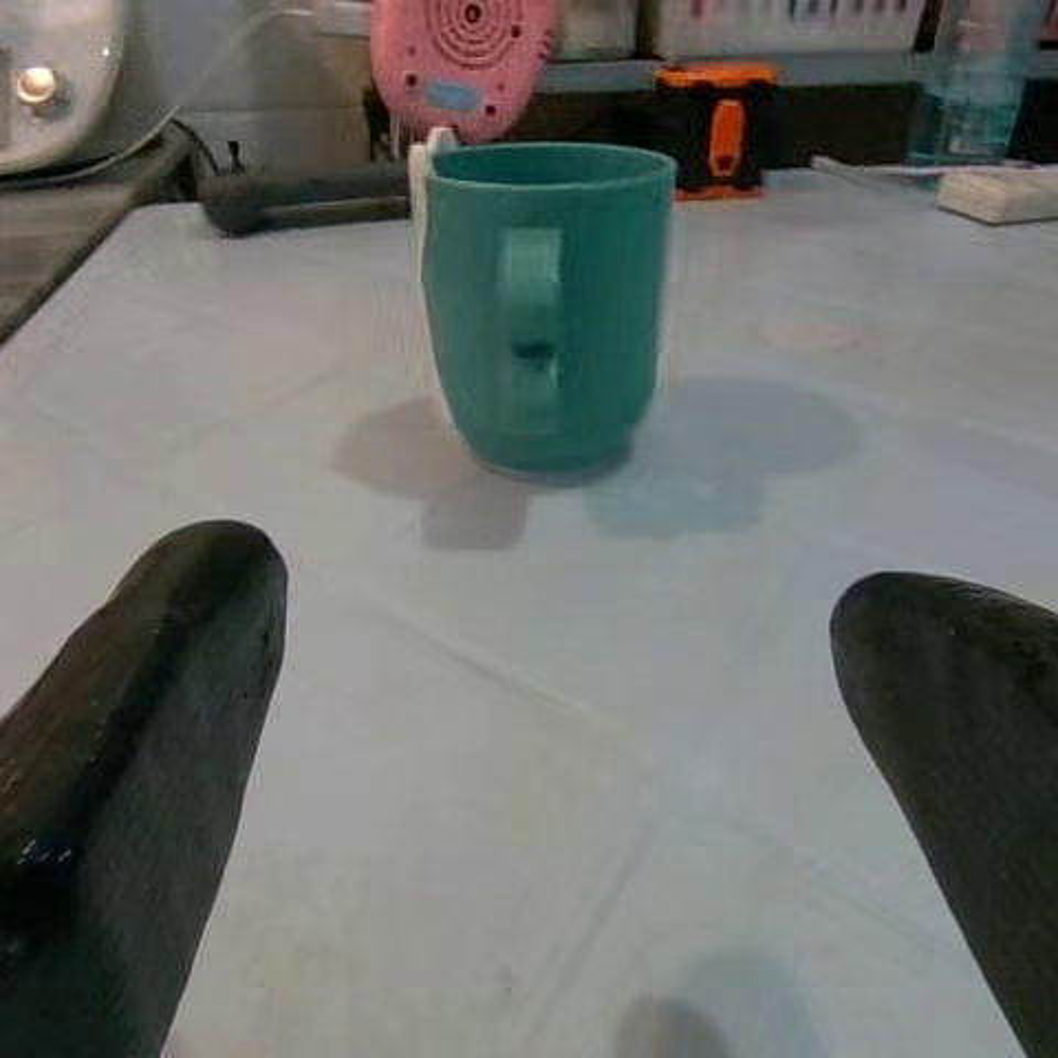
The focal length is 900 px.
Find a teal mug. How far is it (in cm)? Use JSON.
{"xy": [547, 232], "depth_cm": 23.5}
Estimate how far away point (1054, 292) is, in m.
0.469
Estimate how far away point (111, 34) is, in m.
0.710
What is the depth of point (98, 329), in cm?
43.9
